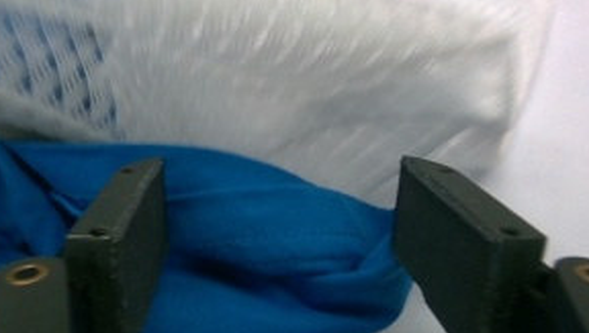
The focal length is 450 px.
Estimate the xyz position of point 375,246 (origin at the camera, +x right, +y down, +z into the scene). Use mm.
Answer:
(17, 17, 100)

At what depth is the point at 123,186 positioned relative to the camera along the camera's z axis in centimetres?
8.0

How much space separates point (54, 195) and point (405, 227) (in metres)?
0.085

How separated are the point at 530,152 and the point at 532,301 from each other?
11.9 cm

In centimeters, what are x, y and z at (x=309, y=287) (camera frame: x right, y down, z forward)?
(0.3, 2.5, 9.2)

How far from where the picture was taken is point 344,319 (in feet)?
0.307

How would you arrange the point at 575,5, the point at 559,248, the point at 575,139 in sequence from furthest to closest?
the point at 575,5 > the point at 575,139 > the point at 559,248

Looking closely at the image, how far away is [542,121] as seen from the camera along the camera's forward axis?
0.607 feet

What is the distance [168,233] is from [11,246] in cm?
4.6

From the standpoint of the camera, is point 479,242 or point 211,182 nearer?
point 479,242

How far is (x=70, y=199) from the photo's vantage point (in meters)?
0.105

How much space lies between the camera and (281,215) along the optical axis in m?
0.095

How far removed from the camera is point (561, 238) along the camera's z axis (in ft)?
0.501

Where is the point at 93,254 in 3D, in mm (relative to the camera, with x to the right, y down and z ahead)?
(-30, 13, 63)

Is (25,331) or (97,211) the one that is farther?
(97,211)

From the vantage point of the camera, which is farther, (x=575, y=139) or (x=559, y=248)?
(x=575, y=139)

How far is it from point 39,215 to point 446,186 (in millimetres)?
93

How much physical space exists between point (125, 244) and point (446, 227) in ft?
0.177

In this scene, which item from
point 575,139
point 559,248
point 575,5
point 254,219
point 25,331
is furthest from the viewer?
point 575,5

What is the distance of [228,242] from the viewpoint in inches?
3.63

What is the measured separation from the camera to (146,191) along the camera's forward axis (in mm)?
80

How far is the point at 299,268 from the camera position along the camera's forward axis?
9.1 cm
